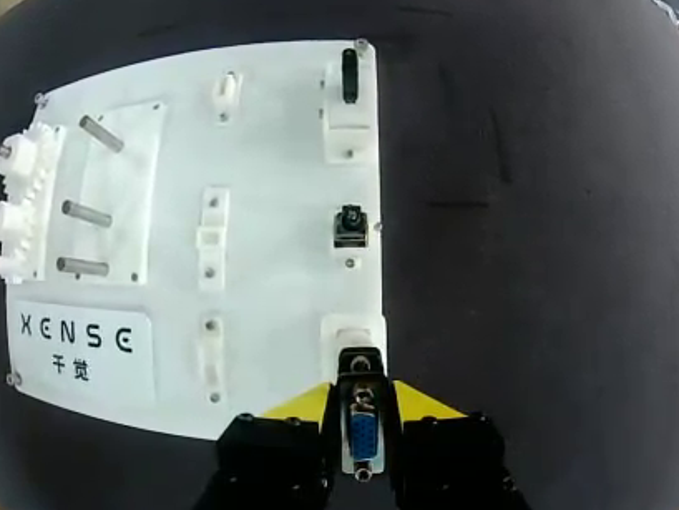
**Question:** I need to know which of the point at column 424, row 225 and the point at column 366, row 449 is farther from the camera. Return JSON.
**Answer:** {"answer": "point at column 424, row 225"}

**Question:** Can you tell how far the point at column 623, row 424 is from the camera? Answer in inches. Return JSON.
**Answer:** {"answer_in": 7.3}

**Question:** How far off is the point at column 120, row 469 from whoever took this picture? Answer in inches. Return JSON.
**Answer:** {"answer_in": 7.1}

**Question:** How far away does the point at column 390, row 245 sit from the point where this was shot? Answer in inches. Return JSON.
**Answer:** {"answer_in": 7.9}

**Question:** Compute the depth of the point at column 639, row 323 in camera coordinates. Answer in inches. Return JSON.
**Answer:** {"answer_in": 7.6}

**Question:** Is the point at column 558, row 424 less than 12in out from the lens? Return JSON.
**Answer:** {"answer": true}

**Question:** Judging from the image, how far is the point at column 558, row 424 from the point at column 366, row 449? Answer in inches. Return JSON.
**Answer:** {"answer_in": 7.0}

